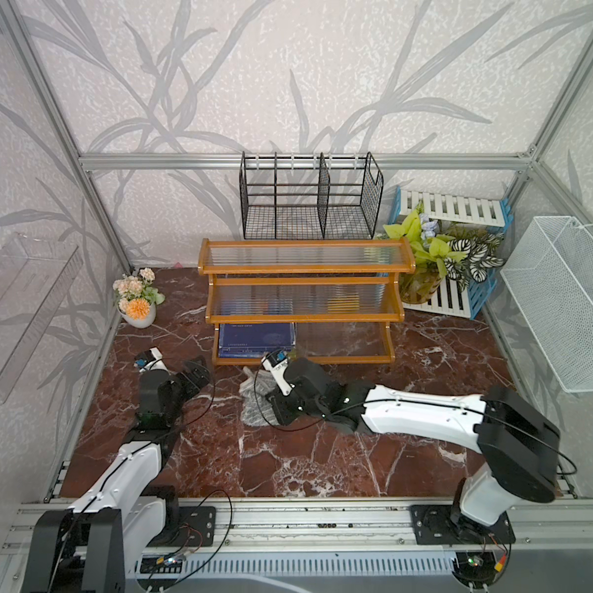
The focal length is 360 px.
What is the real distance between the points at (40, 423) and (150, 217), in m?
0.625
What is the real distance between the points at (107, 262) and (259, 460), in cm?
76.9
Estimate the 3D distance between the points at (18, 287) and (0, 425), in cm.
28.0
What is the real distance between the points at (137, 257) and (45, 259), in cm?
40.1
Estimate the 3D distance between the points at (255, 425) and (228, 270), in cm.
34.6
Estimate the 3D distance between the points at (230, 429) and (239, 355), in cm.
19.4
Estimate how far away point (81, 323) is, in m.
1.012
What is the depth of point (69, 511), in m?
0.445
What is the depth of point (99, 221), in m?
1.083
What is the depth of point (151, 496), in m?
0.644
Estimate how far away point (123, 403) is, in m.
0.928
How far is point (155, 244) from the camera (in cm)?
120.1
